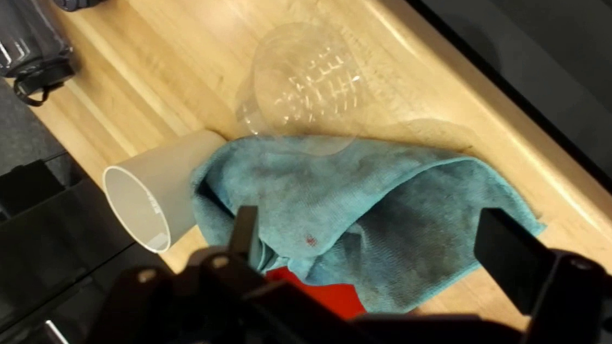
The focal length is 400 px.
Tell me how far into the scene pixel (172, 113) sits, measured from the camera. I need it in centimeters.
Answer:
47.6 centimeters
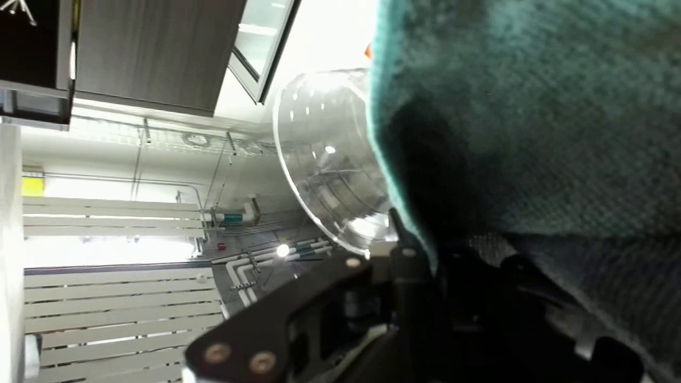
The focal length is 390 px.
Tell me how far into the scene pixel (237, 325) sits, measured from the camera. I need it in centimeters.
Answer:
9.1 centimeters
